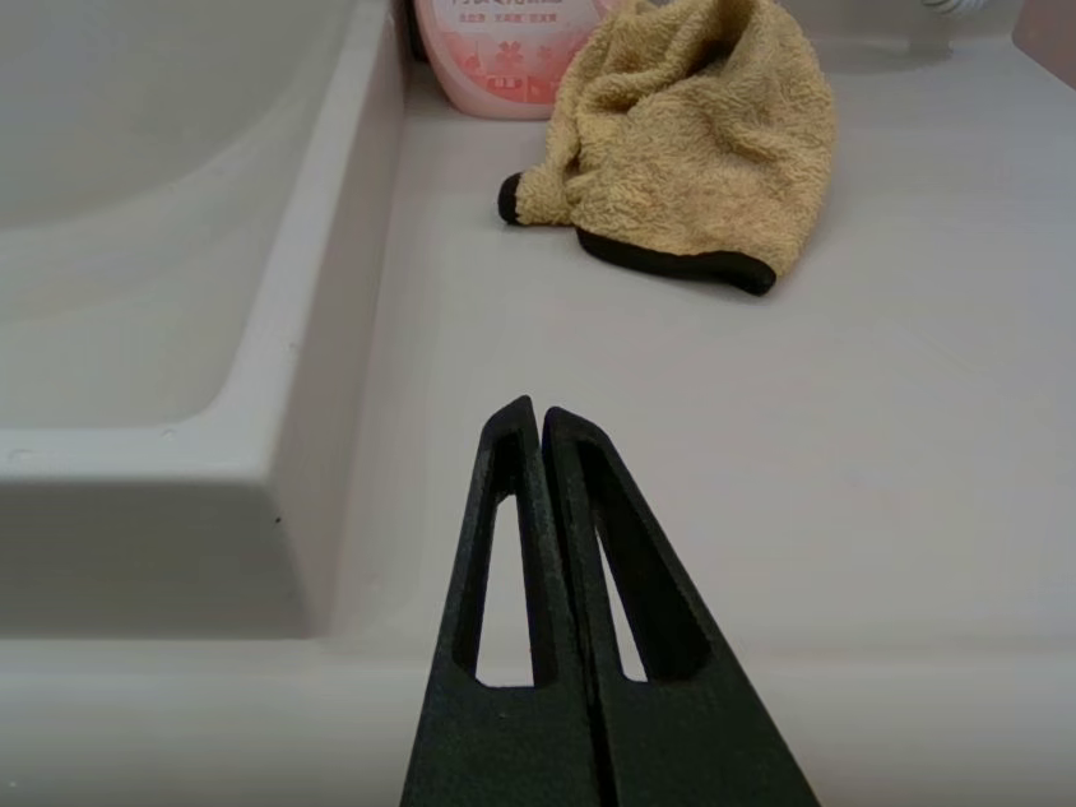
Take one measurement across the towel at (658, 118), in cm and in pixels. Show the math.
Real span ≈ 12.1 cm
Endpoints: (563, 81), (827, 183)
Apparent span = sqrt((827 - 563)^2 + (183 - 81)^2) = 283 px
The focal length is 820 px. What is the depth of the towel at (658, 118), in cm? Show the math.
Depth = focal length * real span / apparent span = 820 * 12.1 / 283 = 35.1 cm
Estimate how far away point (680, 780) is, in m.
0.072
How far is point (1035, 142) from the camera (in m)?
0.392
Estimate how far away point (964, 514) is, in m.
0.234
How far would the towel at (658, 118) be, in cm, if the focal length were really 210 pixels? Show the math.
Depth = focal length * real span / apparent span = 210 * 12.1 / 283 = 9.0 cm
